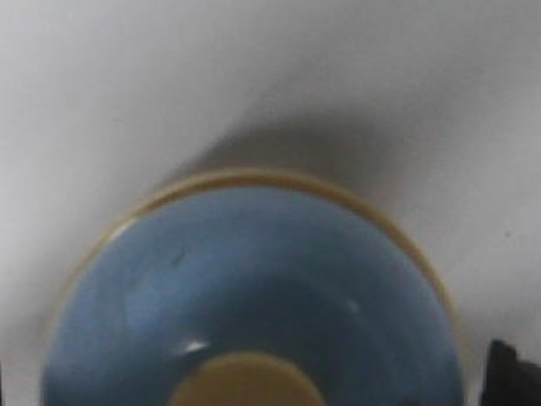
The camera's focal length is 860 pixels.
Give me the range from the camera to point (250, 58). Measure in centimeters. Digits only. 15.7
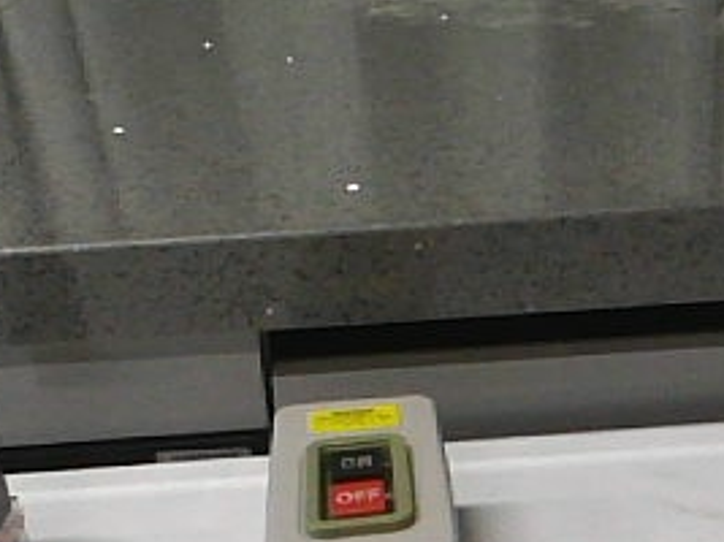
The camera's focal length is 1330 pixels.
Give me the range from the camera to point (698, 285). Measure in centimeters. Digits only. 50.7
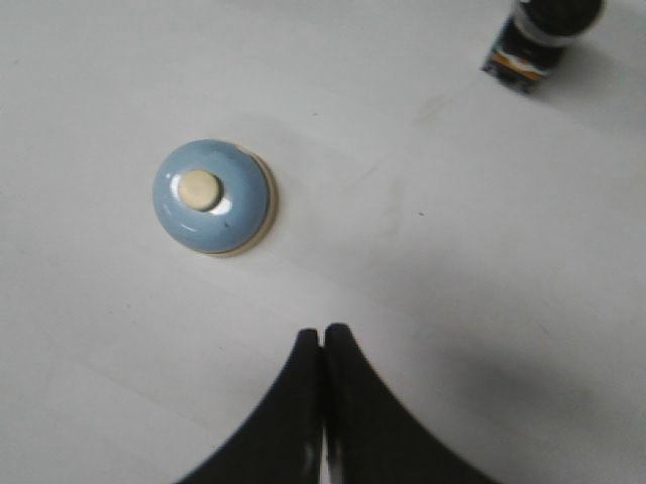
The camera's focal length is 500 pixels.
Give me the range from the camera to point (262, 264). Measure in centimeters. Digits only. 27.8
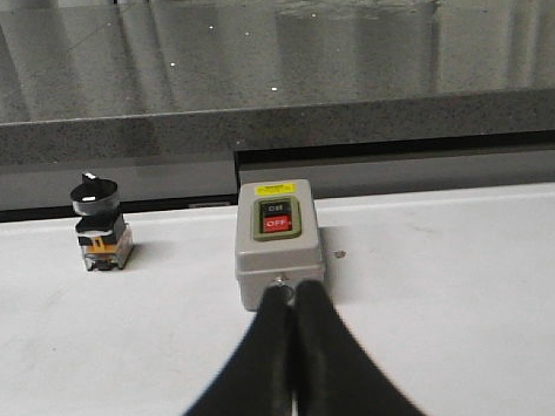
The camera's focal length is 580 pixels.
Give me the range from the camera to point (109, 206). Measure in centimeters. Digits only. 44.1
